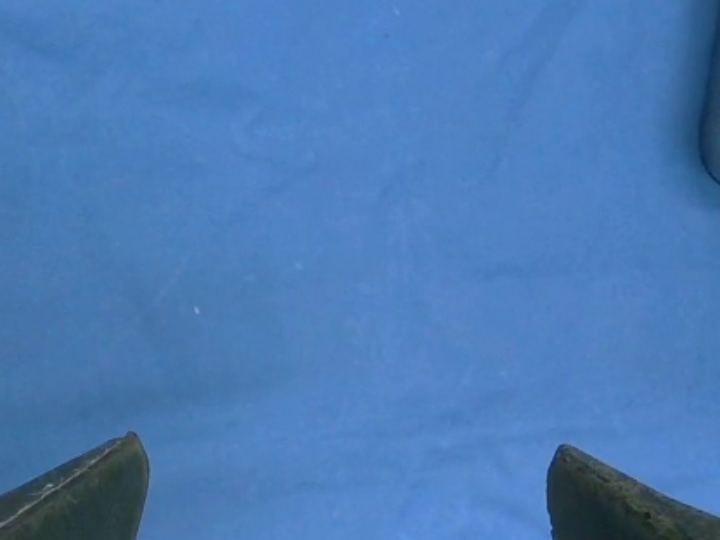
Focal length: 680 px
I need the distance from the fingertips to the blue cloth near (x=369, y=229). The distance separating the blue cloth from the fingertips is 18.6 centimeters.
